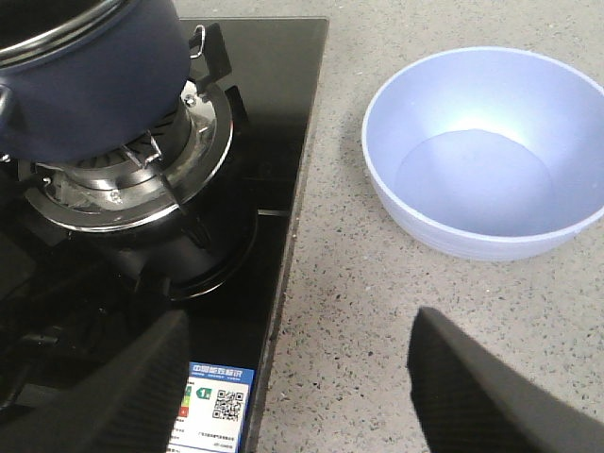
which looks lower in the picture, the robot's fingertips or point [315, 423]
point [315, 423]

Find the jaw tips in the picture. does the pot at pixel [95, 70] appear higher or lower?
higher

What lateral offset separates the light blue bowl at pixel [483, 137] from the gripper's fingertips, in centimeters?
right 13.4 cm

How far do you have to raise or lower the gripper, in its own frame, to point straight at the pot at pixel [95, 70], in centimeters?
up 5.6 cm

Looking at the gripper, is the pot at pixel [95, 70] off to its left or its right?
left

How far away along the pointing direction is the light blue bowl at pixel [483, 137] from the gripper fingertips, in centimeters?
approximately 24.1 cm

